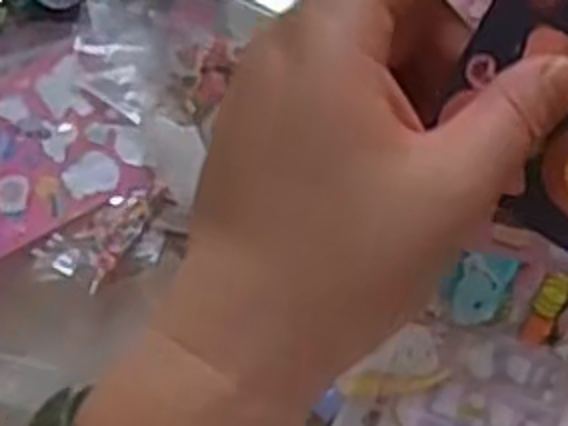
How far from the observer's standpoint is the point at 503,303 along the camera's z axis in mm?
432

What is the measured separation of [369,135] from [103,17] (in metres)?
0.223

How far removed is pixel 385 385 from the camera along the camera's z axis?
42.0 cm

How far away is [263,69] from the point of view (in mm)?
273

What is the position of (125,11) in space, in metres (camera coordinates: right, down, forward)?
(-0.064, -0.081, 0.453)

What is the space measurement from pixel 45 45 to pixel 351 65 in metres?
0.223

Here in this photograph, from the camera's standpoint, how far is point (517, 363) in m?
0.435

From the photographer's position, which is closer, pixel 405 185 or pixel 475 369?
pixel 405 185

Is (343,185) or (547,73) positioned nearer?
(343,185)

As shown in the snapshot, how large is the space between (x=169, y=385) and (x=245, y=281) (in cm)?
3.1

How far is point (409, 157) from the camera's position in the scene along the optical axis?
26.1cm

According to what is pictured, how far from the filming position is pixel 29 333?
1.379 feet

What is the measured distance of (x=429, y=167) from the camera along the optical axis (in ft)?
0.859

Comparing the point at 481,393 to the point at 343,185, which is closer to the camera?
the point at 343,185

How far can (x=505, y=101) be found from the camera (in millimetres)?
280

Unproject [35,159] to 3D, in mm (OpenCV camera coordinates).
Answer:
(-93, -20, 429)

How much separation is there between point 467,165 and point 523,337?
0.186 metres

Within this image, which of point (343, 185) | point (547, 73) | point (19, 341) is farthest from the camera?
point (19, 341)

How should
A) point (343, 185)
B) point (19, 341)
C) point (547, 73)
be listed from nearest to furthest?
point (343, 185) → point (547, 73) → point (19, 341)

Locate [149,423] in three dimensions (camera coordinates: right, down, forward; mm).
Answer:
(-31, 49, 269)

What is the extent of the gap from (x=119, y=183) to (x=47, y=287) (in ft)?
0.152

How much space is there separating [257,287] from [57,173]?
188 millimetres

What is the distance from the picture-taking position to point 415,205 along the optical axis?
0.857 ft
